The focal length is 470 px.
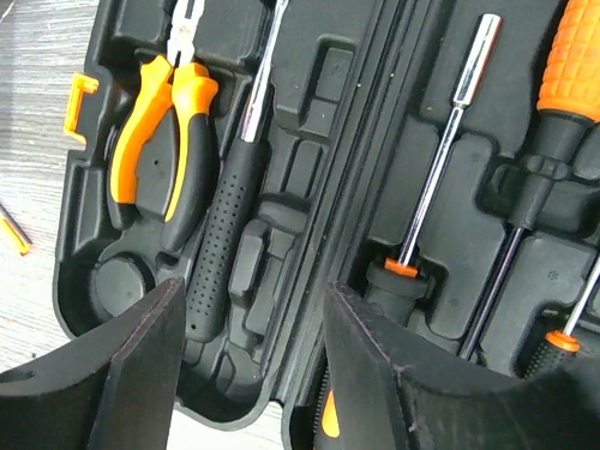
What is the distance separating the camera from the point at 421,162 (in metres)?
0.193

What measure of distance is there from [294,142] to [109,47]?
107mm

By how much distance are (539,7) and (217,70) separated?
0.455ft

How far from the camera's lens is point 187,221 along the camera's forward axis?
231mm

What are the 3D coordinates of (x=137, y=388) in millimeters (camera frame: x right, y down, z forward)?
(-32, 32, 89)

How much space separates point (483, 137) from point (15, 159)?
28.7 cm

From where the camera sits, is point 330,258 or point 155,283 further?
point 155,283

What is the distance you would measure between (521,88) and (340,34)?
74 millimetres

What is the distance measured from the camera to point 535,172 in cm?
17.4

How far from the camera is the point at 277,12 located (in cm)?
21.0

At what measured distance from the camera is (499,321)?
0.186m

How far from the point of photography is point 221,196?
227 millimetres

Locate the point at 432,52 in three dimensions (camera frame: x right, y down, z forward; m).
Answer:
(0.052, -0.068, 0.191)

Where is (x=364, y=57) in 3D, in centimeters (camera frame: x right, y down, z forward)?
(2.5, -6.6, 18.7)

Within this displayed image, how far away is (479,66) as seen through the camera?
0.184 m

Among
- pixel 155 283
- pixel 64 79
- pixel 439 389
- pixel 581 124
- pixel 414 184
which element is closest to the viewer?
pixel 439 389

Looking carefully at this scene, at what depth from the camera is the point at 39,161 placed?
29.5cm

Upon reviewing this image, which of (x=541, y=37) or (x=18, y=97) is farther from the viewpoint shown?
(x=18, y=97)

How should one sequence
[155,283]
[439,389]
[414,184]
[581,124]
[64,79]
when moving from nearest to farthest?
[439,389] < [581,124] < [414,184] < [155,283] < [64,79]

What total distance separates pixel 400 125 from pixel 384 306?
7.4 centimetres

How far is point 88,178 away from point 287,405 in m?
0.156

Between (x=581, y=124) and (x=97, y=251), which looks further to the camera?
(x=97, y=251)

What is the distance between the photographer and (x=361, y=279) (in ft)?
0.677
